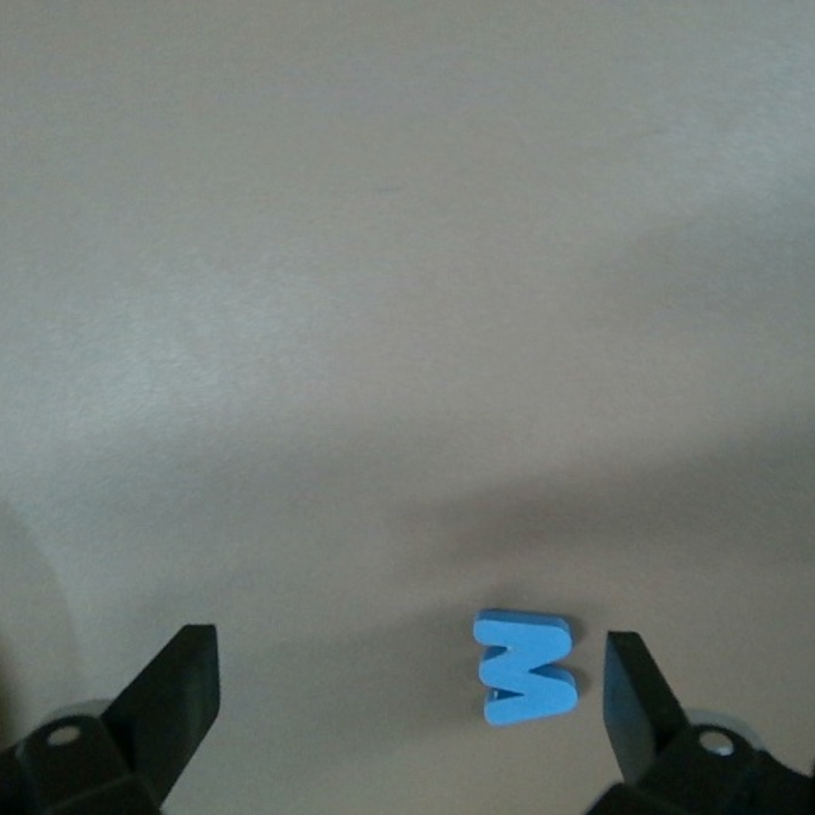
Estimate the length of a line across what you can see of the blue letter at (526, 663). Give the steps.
Real size ≈ 3.7 cm
Endpoints: (520, 612), (533, 719)
Size in pixels = √((533 - 520)² + (719 - 612)²) = 108 px
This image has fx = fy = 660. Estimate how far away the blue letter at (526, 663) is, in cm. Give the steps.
Distance = focal length · real size / size in pixels = 660 · 3.7 / 108 = 22.6 cm
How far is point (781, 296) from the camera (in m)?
0.19
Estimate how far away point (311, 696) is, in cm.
23.5
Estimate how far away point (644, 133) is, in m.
0.19
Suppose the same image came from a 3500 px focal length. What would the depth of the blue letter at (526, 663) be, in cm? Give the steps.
Distance = focal length · real size / size in pixels = 3500 · 3.7 / 108 = 119.9 cm
